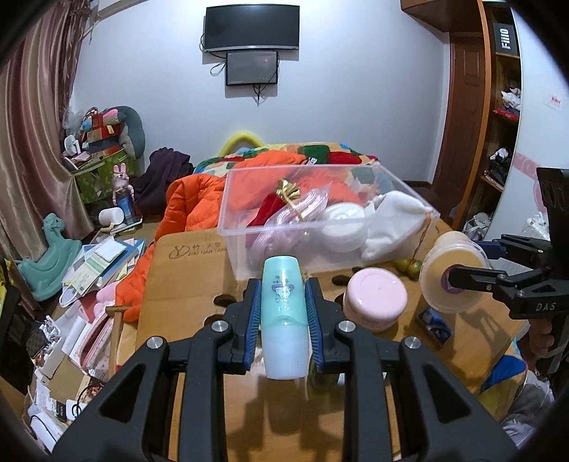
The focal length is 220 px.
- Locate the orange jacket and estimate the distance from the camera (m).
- [192, 198], 0.466 metres
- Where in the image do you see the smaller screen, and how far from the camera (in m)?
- [251, 68], 1.301 metres
